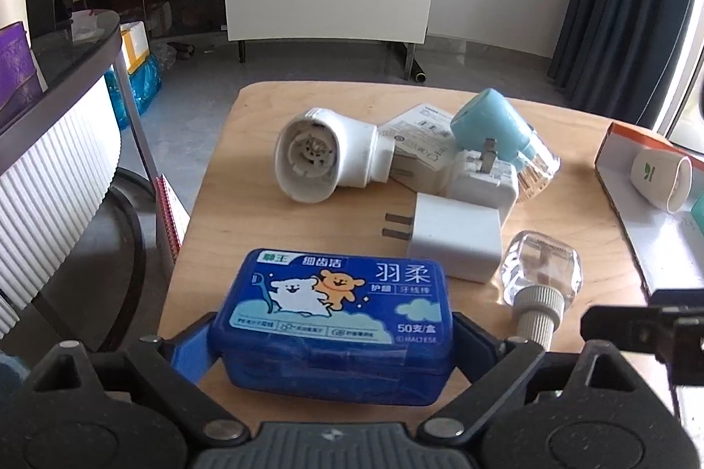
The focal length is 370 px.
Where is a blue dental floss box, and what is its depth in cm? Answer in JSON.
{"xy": [346, 328], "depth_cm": 11.9}
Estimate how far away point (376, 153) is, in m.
0.216
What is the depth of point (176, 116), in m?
1.013
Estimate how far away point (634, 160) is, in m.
0.257
